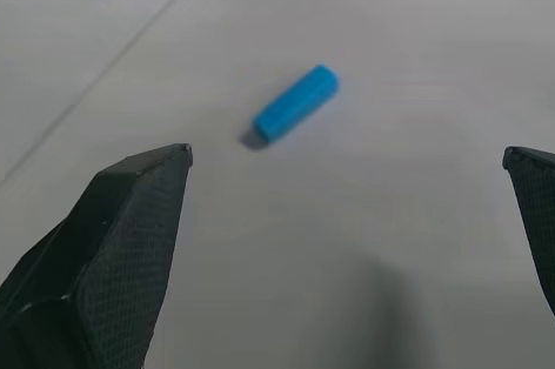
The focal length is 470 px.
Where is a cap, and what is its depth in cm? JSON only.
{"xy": [295, 101], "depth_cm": 15.4}
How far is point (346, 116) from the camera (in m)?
0.156
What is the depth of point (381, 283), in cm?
11.9
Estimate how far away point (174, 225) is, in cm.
9.0
